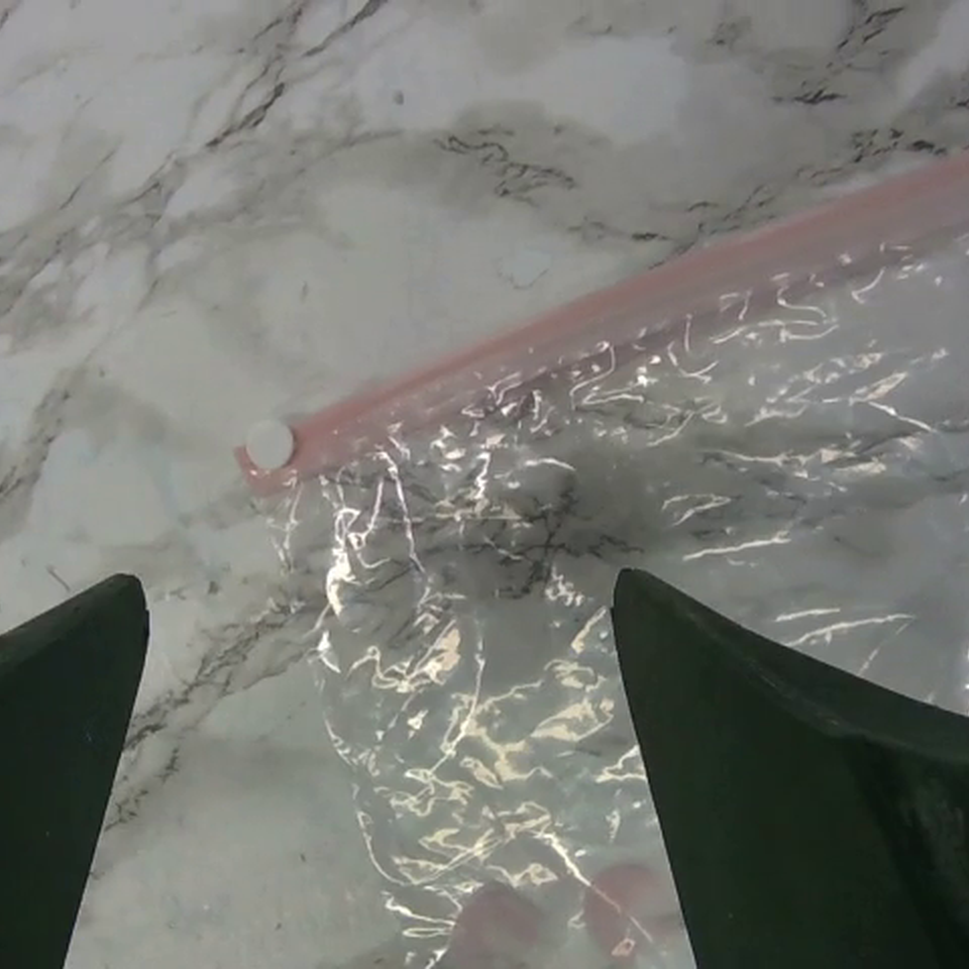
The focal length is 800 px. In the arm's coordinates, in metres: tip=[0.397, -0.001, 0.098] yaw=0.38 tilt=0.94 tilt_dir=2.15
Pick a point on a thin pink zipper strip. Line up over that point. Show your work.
Thin pink zipper strip: at (965, 190)
Where the gripper would land: (462, 568)
Error right in the image ≈ 0.131 m
Error up in the image ≈ 0.096 m
Image right, in the arm's axes = (cos(yaw), sin(yaw)) = (cos(0.38), sin(0.38)) = (0.929, 0.371)
Image up, in the arm's axes = (-sin(yaw), cos(yaw)) = (-0.371, 0.929)
Move = error right × image right + error up × image up = 0.131 × (0.929, 0.371) + 0.096 × (-0.371, 0.929) = (0.086, 0.138) m
New position = tip + move = (0.397, -0.001) + (0.086, 0.138) = (0.483, 0.137) m
Distance to move = √(0.086² + 0.138²) = 0.163 m
Lined up before the move (within 0.02 m)? 0.163 ≥ 0.02, so no
